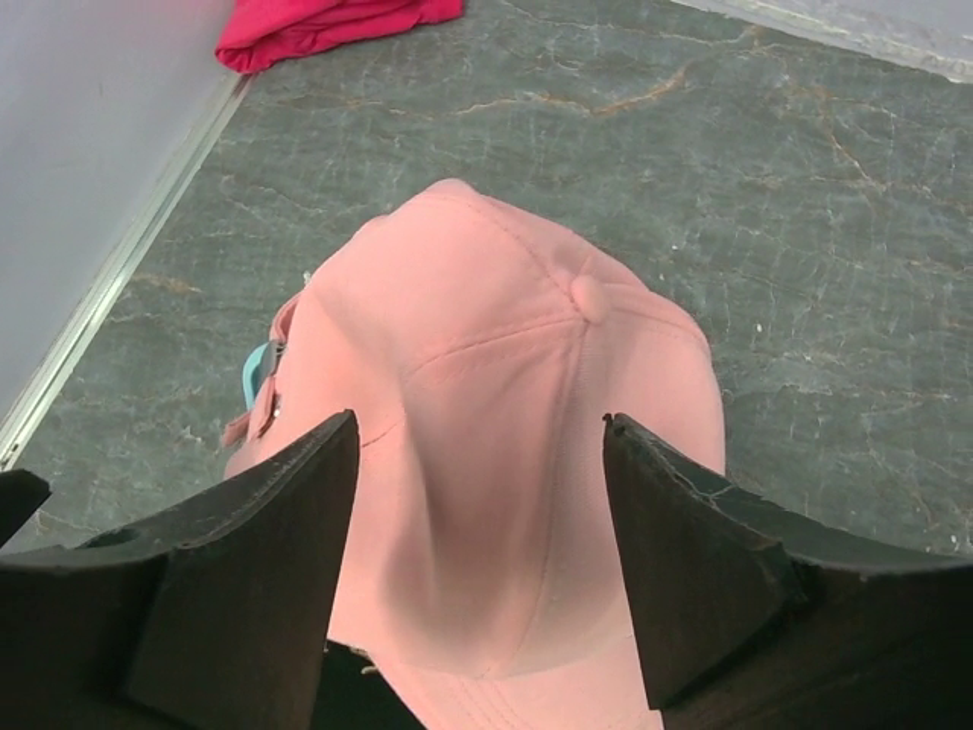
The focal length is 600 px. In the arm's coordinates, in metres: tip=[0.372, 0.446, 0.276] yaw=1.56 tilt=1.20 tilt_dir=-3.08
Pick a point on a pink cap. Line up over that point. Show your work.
Pink cap: at (478, 333)
Where the gripper would land: (479, 433)
Gap right in the image: about 0.002 m
Gap up in the image: about 0.024 m
Image right, in the arm's axes = (cos(yaw), sin(yaw)) = (cos(1.56), sin(1.56)) = (0.011, 1.000)
Image up, in the arm's axes = (-sin(yaw), cos(yaw)) = (-1.000, 0.011)
Move = gap right * image right + gap up * image up = 0.002 * (0.011, 1.000) + 0.024 * (-1.000, 0.011) = (-0.024, 0.002) m
Target = tip + move = (0.372, 0.446) + (-0.024, 0.002) = (0.348, 0.448) m
Length of the move = sqrt((-0.024)^2 + 0.002^2) = 0.024 m
Lined up before moving (within 0.02 m)? 0.024 >= 0.02, so no
